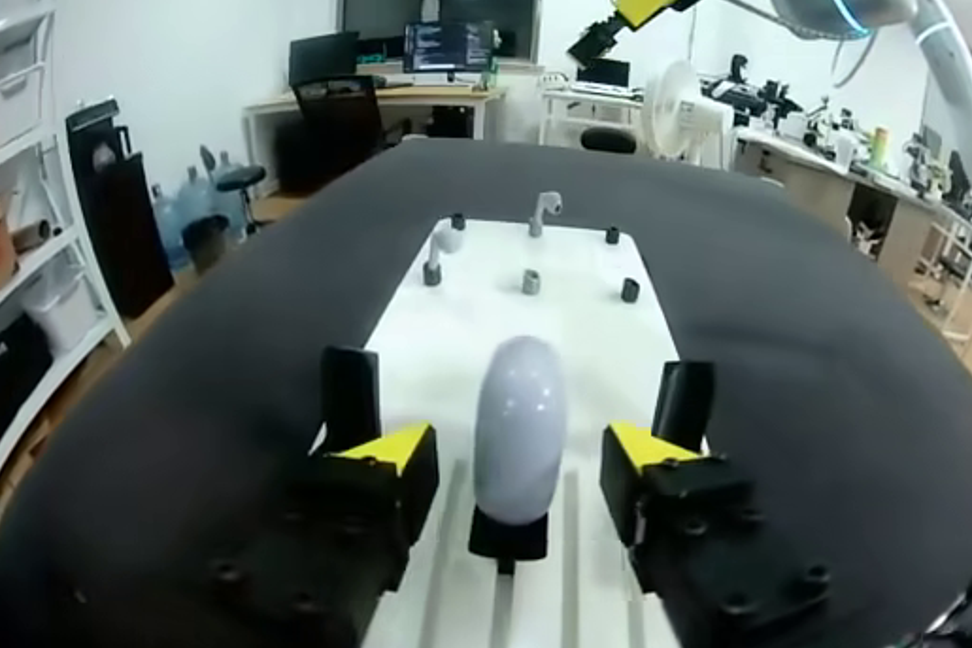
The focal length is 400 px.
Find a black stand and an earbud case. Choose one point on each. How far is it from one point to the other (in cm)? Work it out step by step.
Black stand: pixel (504, 537), depth ~ 8.9 cm
Earbud case: pixel (519, 410), depth ~ 8.9 cm
Gap in the image plane ~ 3.8 cm
Depth gap = 8.9 - 8.9 = 0.0 cm
Distance = sqrt(gap in the image plane**2 + depth gap**2) = sqrt(3.8**2 + 0.0**2) = 3.8 cm
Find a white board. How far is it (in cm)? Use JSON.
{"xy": [465, 297], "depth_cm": 22.7}
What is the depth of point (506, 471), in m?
0.088
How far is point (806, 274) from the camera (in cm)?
29.9
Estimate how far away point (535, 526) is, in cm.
9.2
